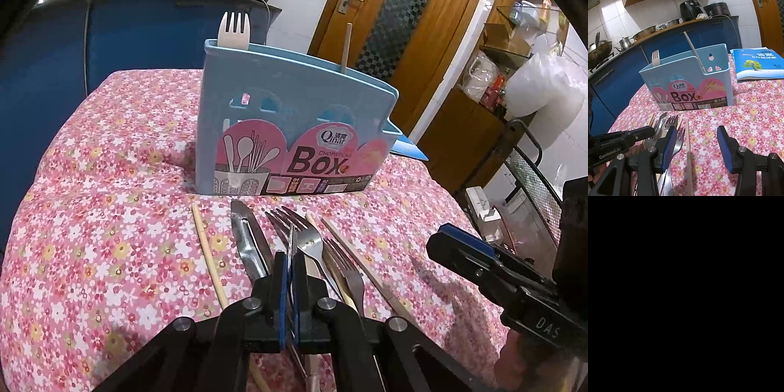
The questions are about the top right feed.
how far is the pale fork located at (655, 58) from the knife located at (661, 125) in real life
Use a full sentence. As the crow flies, the knife located at (661, 125) to the pale fork located at (655, 58) is 16.2cm.
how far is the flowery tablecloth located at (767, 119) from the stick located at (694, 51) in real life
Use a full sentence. As the crow flies, the stick located at (694, 51) to the flowery tablecloth located at (767, 119) is 19.2cm.
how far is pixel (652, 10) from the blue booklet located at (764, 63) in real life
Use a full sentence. As the crow flies, the blue booklet located at (764, 63) to pixel (652, 10) is 126.3cm.
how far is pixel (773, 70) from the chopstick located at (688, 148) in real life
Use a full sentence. As the crow flies, the chopstick located at (688, 148) to pixel (773, 70) is 29.1cm.
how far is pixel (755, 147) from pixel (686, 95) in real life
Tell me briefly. As the crow flies, pixel (686, 95) to pixel (755, 147) is 15.4cm.
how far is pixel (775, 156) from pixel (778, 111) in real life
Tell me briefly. As the crow flies, pixel (778, 111) to pixel (775, 156) is 13.1cm.
